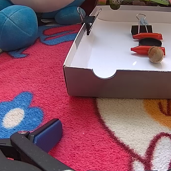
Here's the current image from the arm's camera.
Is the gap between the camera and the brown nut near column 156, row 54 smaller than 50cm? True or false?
True
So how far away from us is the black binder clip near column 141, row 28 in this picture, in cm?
Approximately 26.9cm
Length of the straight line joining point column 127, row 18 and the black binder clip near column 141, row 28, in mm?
Approximately 77mm
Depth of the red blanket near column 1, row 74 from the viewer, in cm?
Approximately 23.0cm
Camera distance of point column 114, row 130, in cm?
Approximately 14.9cm
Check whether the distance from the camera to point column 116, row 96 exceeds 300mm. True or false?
False
